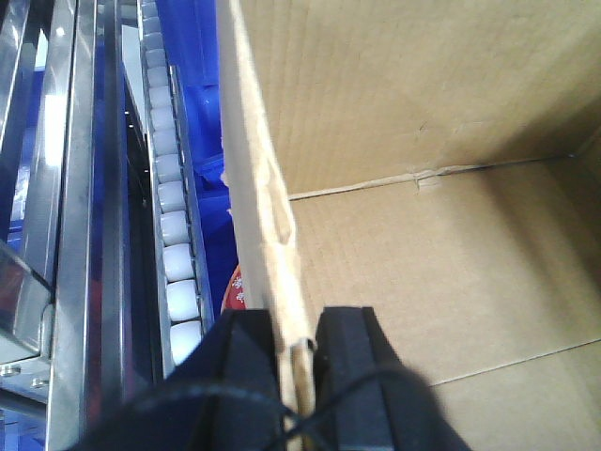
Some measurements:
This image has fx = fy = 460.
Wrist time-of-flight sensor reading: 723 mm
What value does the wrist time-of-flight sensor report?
723 mm
Could you check which is nearer to the camera, pixel (x=411, y=276) or pixel (x=124, y=292)? Reply in plain English.
Depth-wise, of pixel (x=411, y=276) and pixel (x=124, y=292), the nearer is pixel (x=411, y=276).
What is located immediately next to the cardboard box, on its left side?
A track of white rollers
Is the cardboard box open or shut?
Open
camera-to-point near (x=174, y=236) minus camera-to-pixel (x=26, y=385)? Measure in metres. Reply in plain English.
Relative to the camera, the point near (x=174, y=236) is deeper than pixel (x=26, y=385) by 0.086 m.
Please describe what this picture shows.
A dark gripper is positioned at the edge of a brown cardboard box, beside metal rails and a row of white rollers with blue plastic visible behind them.
